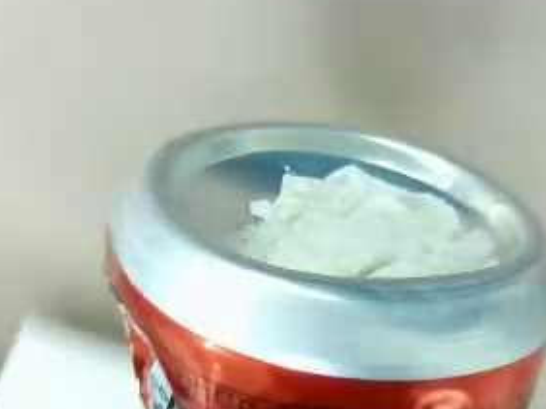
Question: camera to the dented red can seen at (324, 400) distance pls
Answer in a sentence.
Answer: The dented red can seen at (324, 400) appears at a camera distance of 89 mm.

Question: Judging by depth only, is the spot at pixel (99, 62) nearer to the viewer than the spot at pixel (405, 299)? Write 1 for yes and 0 for no.
Answer: 0

Question: What's the camera's distance to the spot at pixel (103, 392)? Answer in a sentence.
Answer: The spot at pixel (103, 392) lies at roughly 233 mm from the camera.

Question: Depth order question: does the spot at pixel (444, 301) come after the spot at pixel (8, 61) going away from the camera? Write 1 for yes and 0 for no.
Answer: 0

Question: What's the camera depth reading for the spot at pixel (150, 70)? Answer in a sentence.
Answer: The camera is separated from the spot at pixel (150, 70) by 226 mm.

Question: Say the depth of the spot at pixel (421, 324). Tell me briefly.
Answer: The depth of the spot at pixel (421, 324) is 91 mm.

Question: Please compute the straight-line distance between the dented red can seen at (324, 400) and the spot at pixel (405, 299). Answer in a sentence.
Answer: A straight line from the dented red can seen at (324, 400) to the spot at pixel (405, 299) would be 17 mm long.

